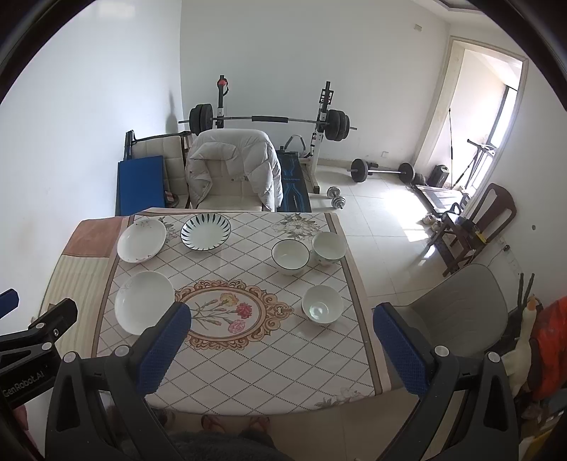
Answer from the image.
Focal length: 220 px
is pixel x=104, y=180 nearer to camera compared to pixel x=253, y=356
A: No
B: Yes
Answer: A
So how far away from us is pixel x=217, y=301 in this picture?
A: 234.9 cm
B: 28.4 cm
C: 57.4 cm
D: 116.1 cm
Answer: C
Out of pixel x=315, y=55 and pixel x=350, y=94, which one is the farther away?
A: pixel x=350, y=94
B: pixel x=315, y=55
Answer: A
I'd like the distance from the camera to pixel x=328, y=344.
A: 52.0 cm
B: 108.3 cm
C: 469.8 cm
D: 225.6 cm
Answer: A
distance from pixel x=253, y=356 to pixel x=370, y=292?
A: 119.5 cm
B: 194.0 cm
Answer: A
